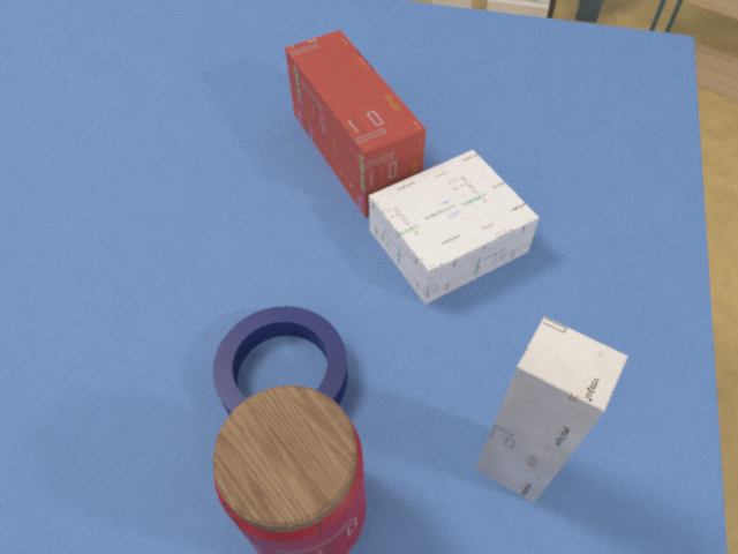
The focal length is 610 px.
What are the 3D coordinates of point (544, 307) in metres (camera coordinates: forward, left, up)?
(0.539, -0.154, -0.027)

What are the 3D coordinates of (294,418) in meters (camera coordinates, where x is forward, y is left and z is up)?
(0.352, 0.043, -0.082)

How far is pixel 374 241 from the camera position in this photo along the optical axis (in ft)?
1.916

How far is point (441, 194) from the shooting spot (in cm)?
54.9

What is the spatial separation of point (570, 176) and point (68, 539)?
54.8cm

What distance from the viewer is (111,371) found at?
20.04 inches

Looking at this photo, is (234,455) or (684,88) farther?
(684,88)

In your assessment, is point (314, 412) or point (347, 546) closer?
point (314, 412)

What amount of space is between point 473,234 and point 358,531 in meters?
0.254

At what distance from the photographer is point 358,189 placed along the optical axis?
0.585 m

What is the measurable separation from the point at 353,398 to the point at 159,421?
0.509ft

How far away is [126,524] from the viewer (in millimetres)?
439

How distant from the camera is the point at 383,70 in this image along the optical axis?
28.85 inches

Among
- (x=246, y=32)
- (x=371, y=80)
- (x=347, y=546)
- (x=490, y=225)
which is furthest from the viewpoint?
(x=246, y=32)

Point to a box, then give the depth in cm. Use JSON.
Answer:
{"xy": [353, 117], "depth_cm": 55.4}

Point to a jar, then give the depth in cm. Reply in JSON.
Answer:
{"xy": [292, 472], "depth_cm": 33.4}

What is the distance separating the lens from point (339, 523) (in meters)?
0.349

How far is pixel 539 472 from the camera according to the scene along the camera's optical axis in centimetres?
40.0

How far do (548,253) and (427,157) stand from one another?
166mm
